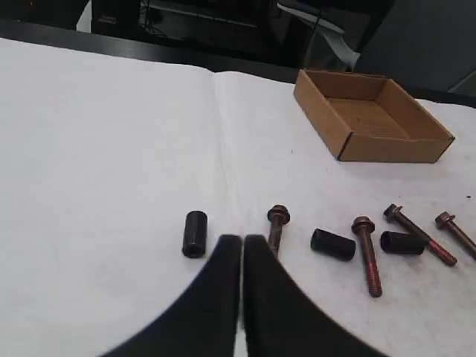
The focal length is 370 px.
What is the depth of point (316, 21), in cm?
122.8
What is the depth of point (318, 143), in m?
0.440
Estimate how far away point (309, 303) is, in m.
0.079
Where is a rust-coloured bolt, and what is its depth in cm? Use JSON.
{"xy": [362, 227], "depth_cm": 32.5}
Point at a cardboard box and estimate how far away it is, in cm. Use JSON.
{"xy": [367, 120], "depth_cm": 51.4}
